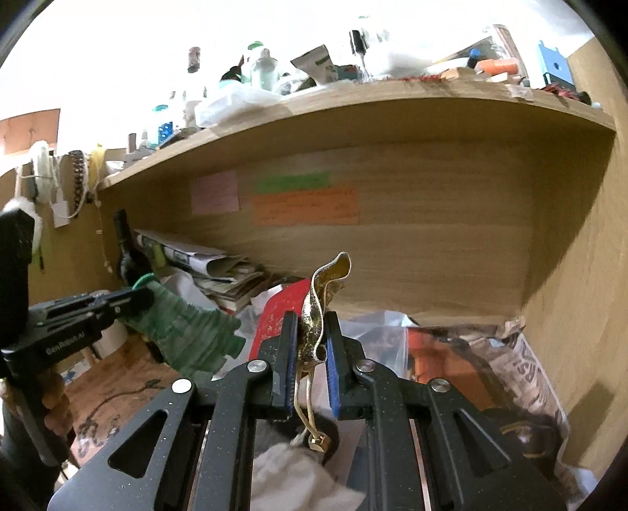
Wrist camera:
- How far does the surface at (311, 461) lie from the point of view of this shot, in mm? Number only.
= 147
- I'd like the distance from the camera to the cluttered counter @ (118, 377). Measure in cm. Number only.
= 31.6
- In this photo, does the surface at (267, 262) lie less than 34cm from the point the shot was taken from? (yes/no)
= no
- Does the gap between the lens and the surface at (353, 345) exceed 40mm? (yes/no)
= yes
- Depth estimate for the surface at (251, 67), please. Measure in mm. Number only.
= 267
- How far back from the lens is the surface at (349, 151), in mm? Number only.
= 364
